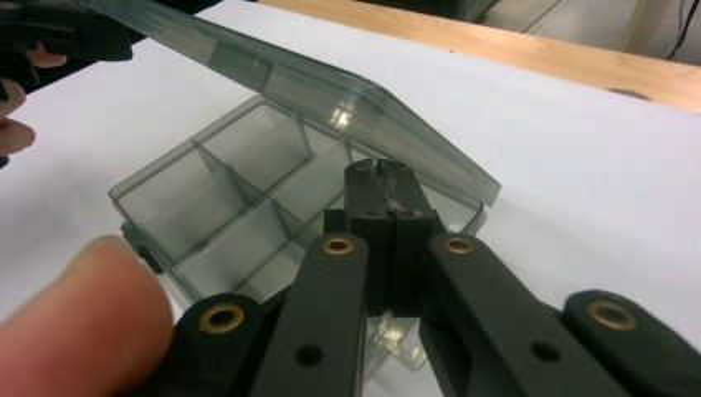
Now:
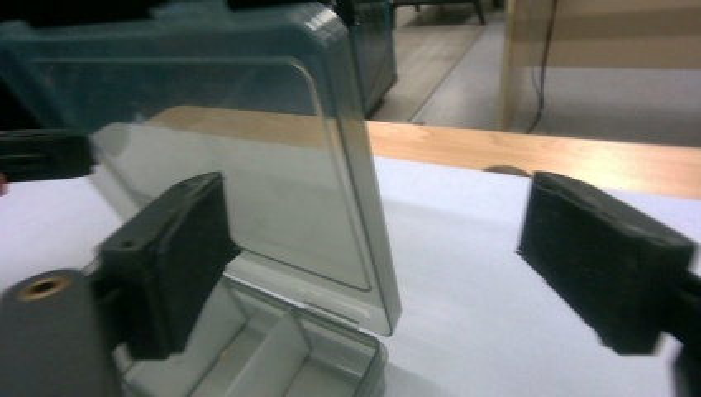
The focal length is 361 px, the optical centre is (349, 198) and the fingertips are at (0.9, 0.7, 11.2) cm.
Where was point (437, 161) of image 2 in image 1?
[554, 75]
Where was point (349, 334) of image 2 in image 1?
[455, 197]
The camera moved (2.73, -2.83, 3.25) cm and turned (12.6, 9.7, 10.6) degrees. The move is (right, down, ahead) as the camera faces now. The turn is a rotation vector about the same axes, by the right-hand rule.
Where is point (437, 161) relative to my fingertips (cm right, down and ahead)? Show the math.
In image 1: (554, 75)
Lens distortion: small
Without the rotation = (554, 75) rotated by (-12.6, -9.7, -10.6) degrees = (456, 138)
Shift in y = 138 - 161 = -23 px
Pixels from centre = 138 - 198 = -60 px
Depth = (focal length * move down - pixels from centre * move ahead) / shift = (361 * (-2.83) - (-60) * 3.25) / (-23) = (-1021.63 - (-195)) / (-23) = -826.63 / (-23) = 35.9 cm
Right of the camera = (x - centre x) * depth / focal length = (437 - 349) * 35.9 / 361 = 8.8 cm
Down from the camera = (y - centre y) * depth / focal length = (161 - 198) * 35.9 / 361 = -3.7 cm
Offset = (right, down, depth) - fingertips = (8.8, -3.7, 35.9) - (0.9, 0.7, 11.2) = (7.9, -4.4, 24.7) cm
Between the fingers? no
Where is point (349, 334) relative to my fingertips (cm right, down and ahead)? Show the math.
In image 1: (455, 197)
Lens distortion: small
Without the rotation = (455, 197) rotated by (-12.6, -9.7, -10.6) degrees = (398, 262)
Shift in y = 262 - 334 = -72 px
Pixels from centre = 262 - 198 = 64 px
Depth = (focal length * move down - pixels from centre * move ahead) / shift = (361 * (-2.83) - 64 * 3.25) / (-72) = (-1021.63 - 208) / (-72) = -1229.63 / (-72) = 17.1 cm
Right of the camera = (x - centre x) * depth / focal length = (349 - 349) * 17.1 / 361 = 0.0 cm
Down from the camera = (y - centre y) * depth / focal length = (334 - 198) * 17.1 / 361 = 6.4 cm
Offset = (right, down, depth) - fingertips = (0.0, 6.4, 17.1) - (0.9, 0.7, 11.2) = (-0.9, 5.7, 5.9) cm
Between the fingers? no
